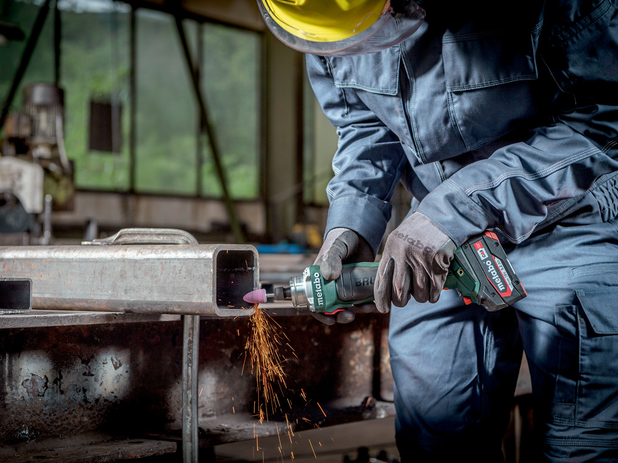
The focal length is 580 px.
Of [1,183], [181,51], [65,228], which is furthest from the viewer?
[181,51]

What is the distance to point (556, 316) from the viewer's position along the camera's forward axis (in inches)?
46.6

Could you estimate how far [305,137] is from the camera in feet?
35.3

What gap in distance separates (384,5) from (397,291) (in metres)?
0.56

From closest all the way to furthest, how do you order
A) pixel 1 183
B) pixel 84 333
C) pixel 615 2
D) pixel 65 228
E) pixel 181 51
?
pixel 615 2, pixel 84 333, pixel 1 183, pixel 65 228, pixel 181 51

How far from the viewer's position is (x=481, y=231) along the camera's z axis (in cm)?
114

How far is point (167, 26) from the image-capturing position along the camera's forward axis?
368 inches

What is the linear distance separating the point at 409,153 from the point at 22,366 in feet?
3.40

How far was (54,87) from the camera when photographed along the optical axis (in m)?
3.50

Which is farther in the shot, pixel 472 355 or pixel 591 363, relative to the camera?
pixel 472 355

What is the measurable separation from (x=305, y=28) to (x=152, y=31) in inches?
347

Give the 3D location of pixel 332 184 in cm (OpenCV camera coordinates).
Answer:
(6, -12, 149)

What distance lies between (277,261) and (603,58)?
11.3ft

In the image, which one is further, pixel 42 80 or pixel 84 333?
pixel 42 80

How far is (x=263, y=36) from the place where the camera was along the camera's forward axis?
10.6 meters

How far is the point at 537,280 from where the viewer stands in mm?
1225

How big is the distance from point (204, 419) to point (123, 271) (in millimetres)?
532

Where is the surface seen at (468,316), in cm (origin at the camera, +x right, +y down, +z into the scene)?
(38, 20, 140)

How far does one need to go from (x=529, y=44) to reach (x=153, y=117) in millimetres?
8722

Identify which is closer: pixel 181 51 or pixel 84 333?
pixel 84 333

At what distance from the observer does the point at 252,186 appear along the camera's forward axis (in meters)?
10.4

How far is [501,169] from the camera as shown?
3.78 ft

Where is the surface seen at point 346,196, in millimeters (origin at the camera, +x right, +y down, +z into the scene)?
(93, -86, 1436)
